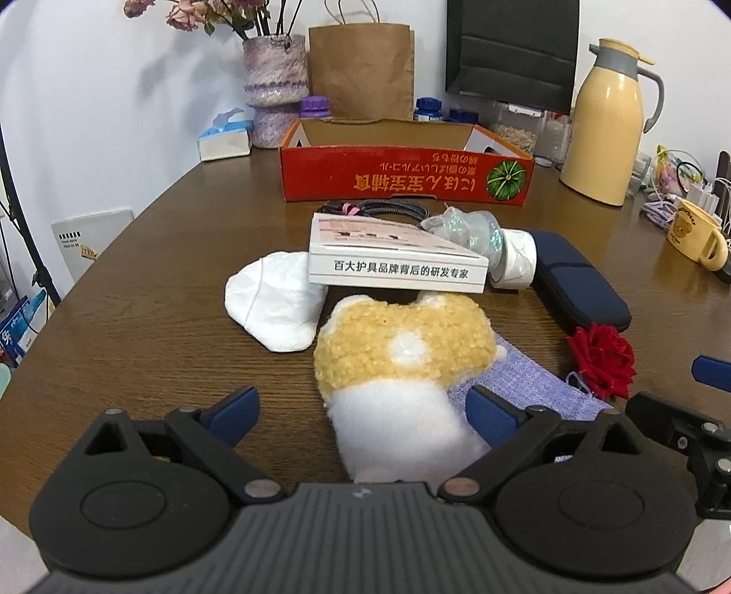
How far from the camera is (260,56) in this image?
494mm

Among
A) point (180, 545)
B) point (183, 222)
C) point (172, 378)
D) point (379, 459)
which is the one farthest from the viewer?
point (183, 222)

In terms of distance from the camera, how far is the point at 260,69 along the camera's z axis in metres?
0.511

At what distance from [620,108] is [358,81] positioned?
50.4 cm

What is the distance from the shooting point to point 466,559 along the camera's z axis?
0.040 m

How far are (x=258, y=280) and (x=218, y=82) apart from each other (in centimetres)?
67.2

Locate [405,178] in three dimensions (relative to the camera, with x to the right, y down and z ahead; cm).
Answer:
(5.1, -15.6, 39.9)

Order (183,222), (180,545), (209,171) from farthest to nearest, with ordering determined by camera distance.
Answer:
(209,171)
(183,222)
(180,545)

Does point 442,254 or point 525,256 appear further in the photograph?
point 525,256

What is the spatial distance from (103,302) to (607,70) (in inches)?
31.40

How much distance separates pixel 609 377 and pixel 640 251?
1.085 ft

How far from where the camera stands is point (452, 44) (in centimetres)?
52.9

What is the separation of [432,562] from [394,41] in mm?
743

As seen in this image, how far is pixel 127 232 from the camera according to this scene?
0.369 m

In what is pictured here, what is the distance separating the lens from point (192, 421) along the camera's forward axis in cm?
8.3

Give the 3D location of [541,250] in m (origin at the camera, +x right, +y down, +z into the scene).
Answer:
(0.166, -0.051, 0.285)

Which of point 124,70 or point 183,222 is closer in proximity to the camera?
point 183,222

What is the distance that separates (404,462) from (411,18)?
802 millimetres

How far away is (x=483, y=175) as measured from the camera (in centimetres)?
40.0

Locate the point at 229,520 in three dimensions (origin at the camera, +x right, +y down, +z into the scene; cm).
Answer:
(-2.4, 3.8, 4.8)

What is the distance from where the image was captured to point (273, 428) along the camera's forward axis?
0.180 meters

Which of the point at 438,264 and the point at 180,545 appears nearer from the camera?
the point at 180,545

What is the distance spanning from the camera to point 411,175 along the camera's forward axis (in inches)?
15.62
